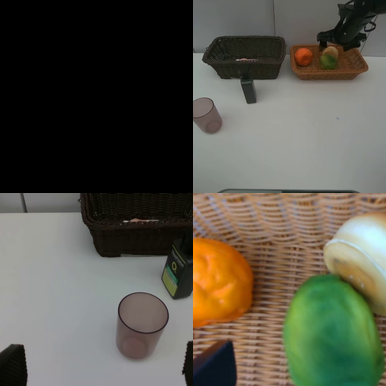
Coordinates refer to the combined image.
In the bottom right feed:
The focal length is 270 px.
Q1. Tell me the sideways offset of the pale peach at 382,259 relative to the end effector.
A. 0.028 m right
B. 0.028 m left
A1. A. 0.028 m right

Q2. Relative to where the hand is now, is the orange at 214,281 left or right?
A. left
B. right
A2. A. left

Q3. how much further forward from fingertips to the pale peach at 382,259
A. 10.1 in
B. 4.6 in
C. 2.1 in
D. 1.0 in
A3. C. 2.1 in

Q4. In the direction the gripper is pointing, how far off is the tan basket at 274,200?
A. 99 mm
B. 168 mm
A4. A. 99 mm

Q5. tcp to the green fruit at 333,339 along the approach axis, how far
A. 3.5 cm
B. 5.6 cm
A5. A. 3.5 cm

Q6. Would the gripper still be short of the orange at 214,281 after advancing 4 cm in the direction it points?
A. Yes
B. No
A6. A. Yes

